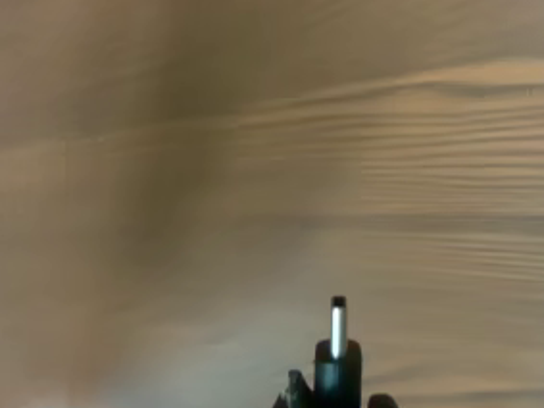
**Distance of point (306,335) from the lens? Roughly is fine.**
45 cm.

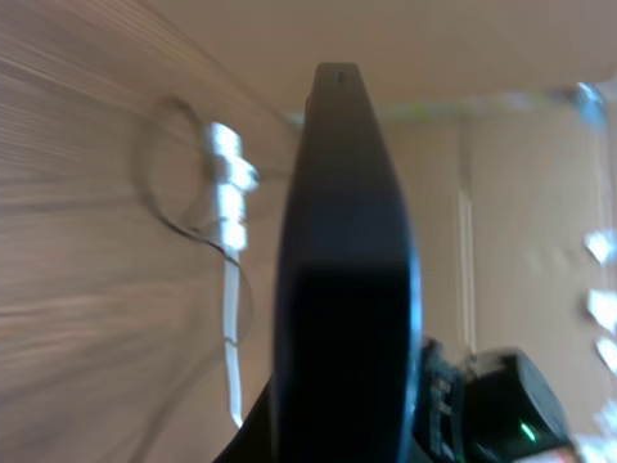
**Distance of point (525,175) from the lens? Roughly is fine.**
99 cm.

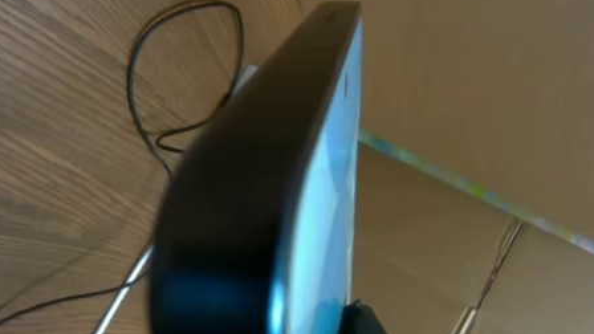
**Distance of point (399,219) from the lens? Roughly is fine.**
96 cm.

